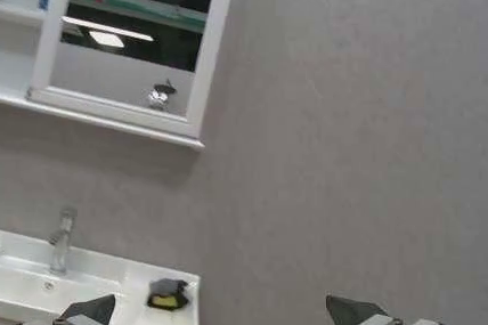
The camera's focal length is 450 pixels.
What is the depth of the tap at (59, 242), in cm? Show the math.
True size: about 19.5 cm
Opposite edges: (54, 274), (66, 207)
Size in pixels = sqrt((66 - 54)^2 + (274 - 207)^2) = 68 px
Distance from the camera = focal length * true size / size in pixels = 450 * 19.5 / 68 = 129.0 cm
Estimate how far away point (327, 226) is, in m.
1.326
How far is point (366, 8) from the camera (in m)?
1.292
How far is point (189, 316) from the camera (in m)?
1.052
